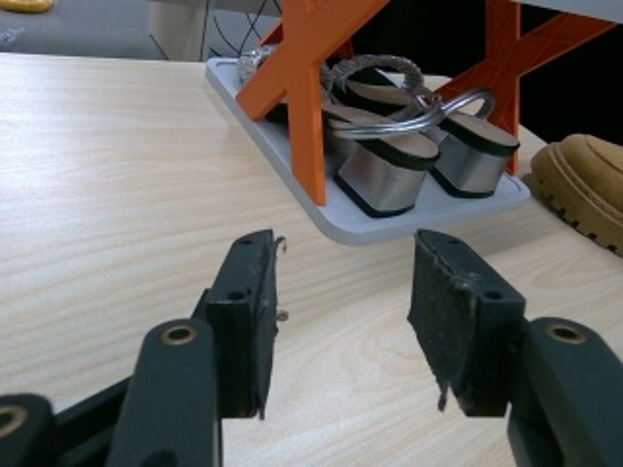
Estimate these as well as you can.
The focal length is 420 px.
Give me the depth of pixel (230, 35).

I'd say 199.0 centimetres.

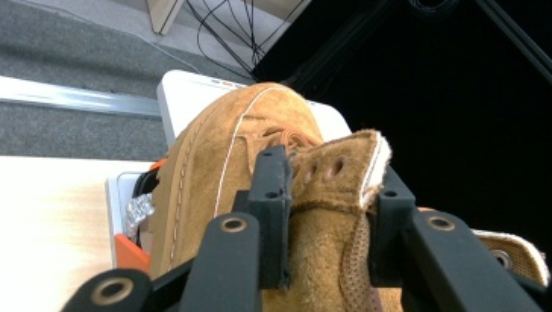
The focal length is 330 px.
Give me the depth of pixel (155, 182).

I'd say 37.0 centimetres.

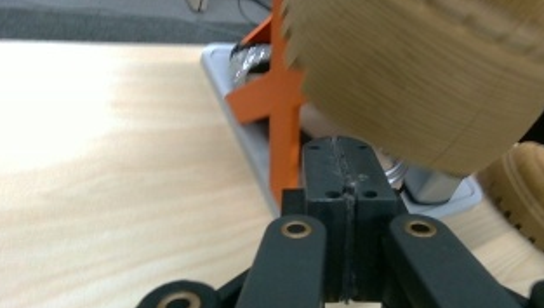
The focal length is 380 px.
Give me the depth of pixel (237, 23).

I'd say 170.5 centimetres.

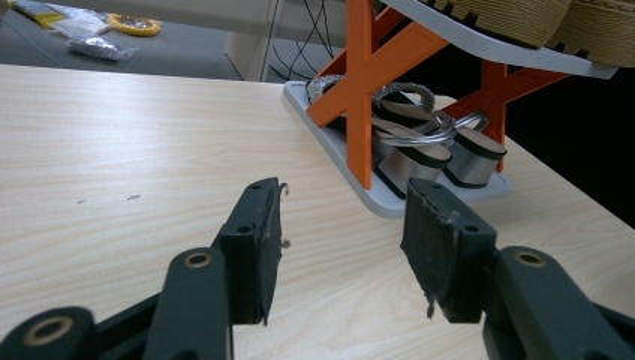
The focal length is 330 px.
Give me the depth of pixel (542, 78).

I'd say 39.1 centimetres.

